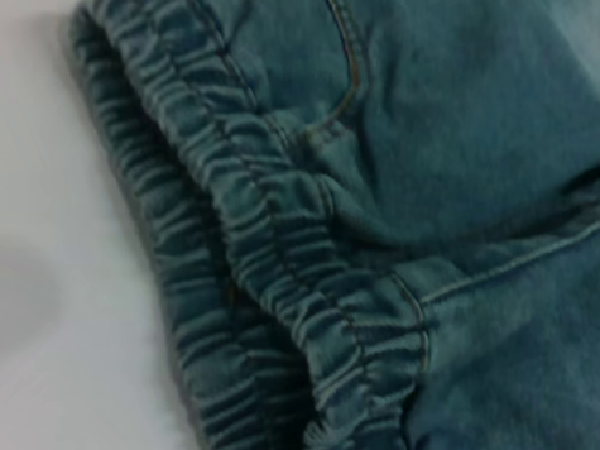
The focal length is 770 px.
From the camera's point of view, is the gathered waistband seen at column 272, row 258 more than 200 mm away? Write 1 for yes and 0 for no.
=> 1
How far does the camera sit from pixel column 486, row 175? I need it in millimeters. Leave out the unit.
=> 308
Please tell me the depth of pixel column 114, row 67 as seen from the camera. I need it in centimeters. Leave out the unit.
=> 25.2
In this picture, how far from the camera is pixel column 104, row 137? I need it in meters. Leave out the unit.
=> 0.247
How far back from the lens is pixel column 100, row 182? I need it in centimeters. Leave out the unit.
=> 24.1
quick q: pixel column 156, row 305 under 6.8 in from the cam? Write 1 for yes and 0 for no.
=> 0
